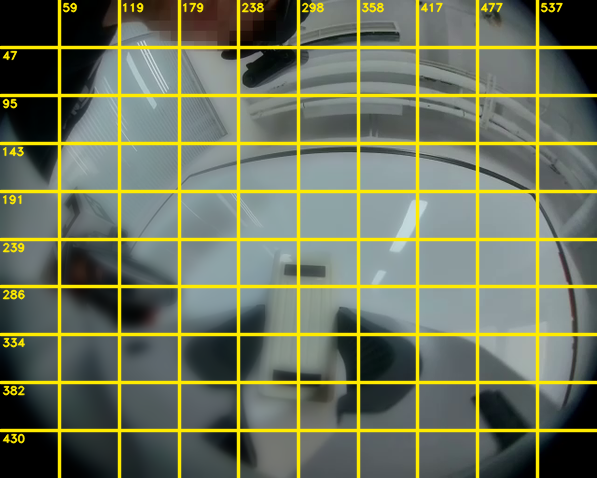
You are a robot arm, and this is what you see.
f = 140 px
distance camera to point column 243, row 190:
28.1 cm
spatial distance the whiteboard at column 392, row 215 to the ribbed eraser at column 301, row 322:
15.5 cm
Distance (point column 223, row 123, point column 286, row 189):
130.2 cm
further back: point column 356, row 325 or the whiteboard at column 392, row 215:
the whiteboard at column 392, row 215
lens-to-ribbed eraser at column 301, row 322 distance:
8.6 cm
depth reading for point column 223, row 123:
93.5 cm
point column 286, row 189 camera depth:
23.8 cm
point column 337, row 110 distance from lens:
94.2 cm
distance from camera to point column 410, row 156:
20.4 cm
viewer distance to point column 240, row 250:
18.9 cm
